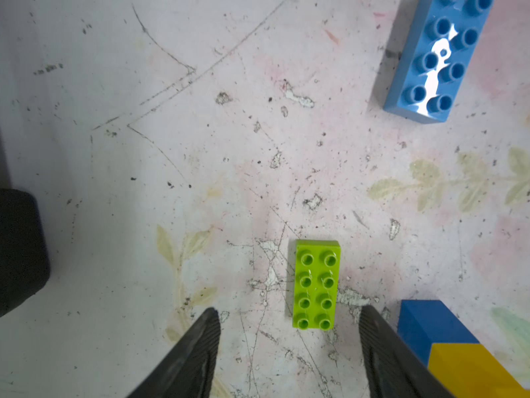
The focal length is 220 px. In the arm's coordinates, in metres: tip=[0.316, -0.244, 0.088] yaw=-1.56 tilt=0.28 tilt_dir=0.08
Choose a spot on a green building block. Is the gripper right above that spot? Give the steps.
Green building block: at (317, 253)
Where the gripper would land: (292, 246)
Gap right in the image ~ 0.018 m
Gap up in the image ~ -0.001 m
Image right, in the arm's axes = (cos(yaw), sin(yaw)) = (cos(-1.56), sin(-1.56)) = (0.011, -1.000)
Image up, in the arm's axes = (-sin(yaw), cos(yaw)) = (1.000, 0.011)
Move = gap right * image right + gap up * image up = 0.018 * (0.011, -1.000) + (-0.001) * (1.000, 0.011) = (-0.001, -0.018) m
New position = tip + move = (0.316, -0.244) + (-0.001, -0.018) = (0.315, -0.262) m
Distance to move = sqrt((-0.001)**2 + (-0.018)**2) = 0.018 m
Lined up (within 0.02 m)? 0.018 < 0.02, so yes
